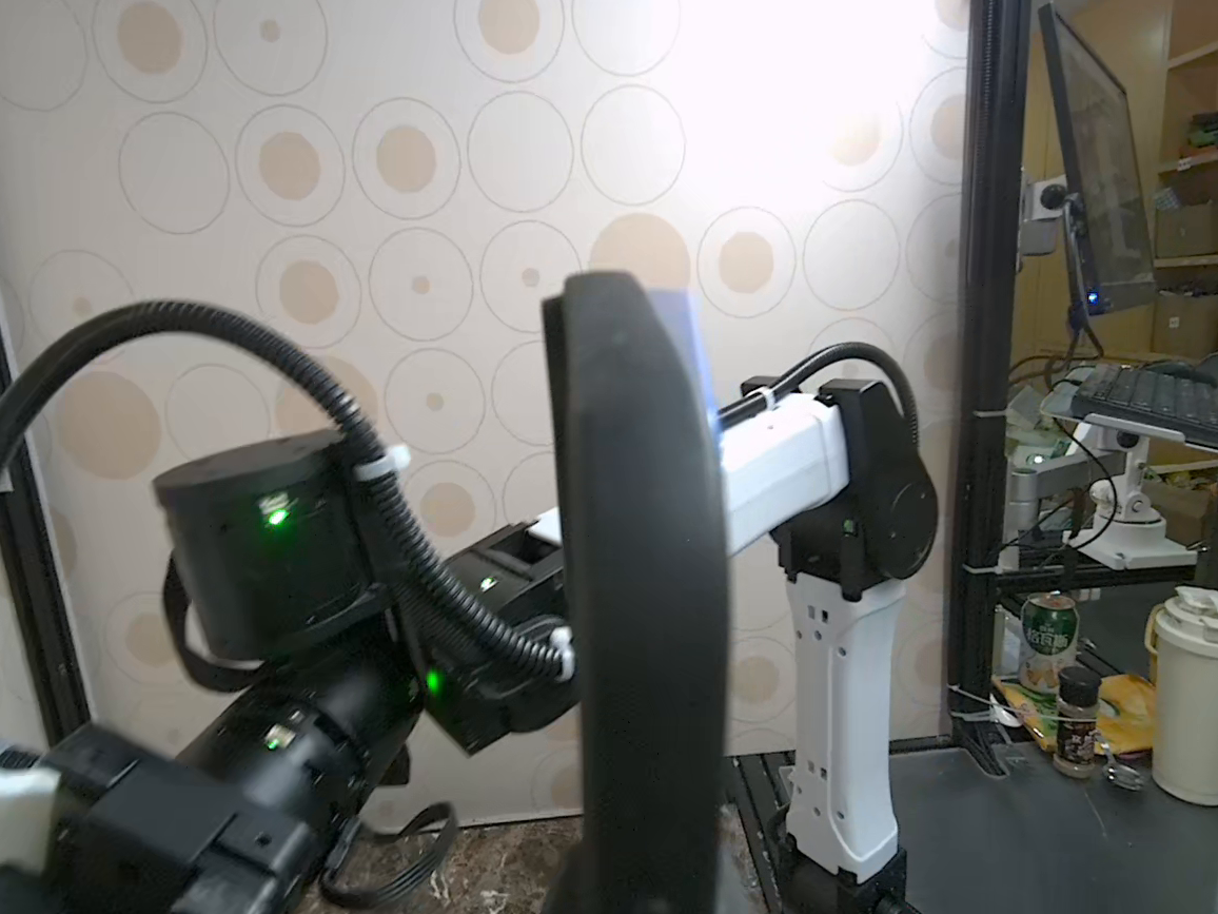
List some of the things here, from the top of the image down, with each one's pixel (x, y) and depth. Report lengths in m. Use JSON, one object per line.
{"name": "black monitor", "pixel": [1110, 254], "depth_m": 0.602}
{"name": "green can", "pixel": [1049, 621], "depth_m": 0.921}
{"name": "small dark bottle", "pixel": [1077, 753], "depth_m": 0.781}

